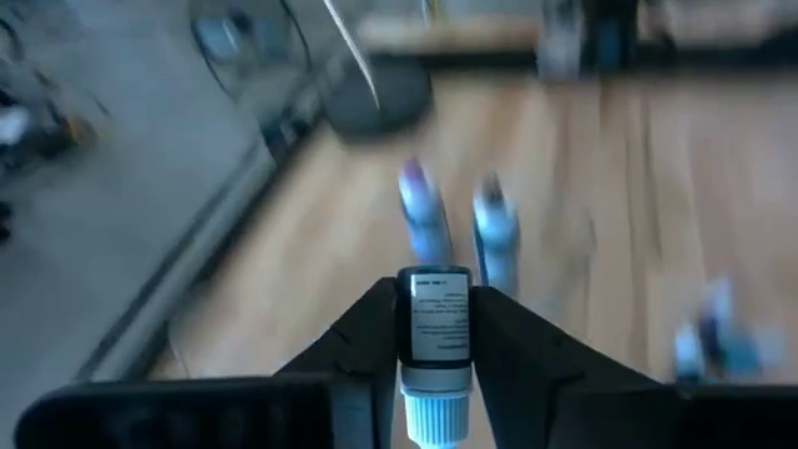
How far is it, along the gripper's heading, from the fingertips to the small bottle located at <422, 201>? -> About 20 cm along the axis.
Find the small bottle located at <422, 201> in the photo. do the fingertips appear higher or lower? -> The fingertips are lower in the photo.
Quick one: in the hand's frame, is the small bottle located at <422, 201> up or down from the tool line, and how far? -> Move 3 cm down.
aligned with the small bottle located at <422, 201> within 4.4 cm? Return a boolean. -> True
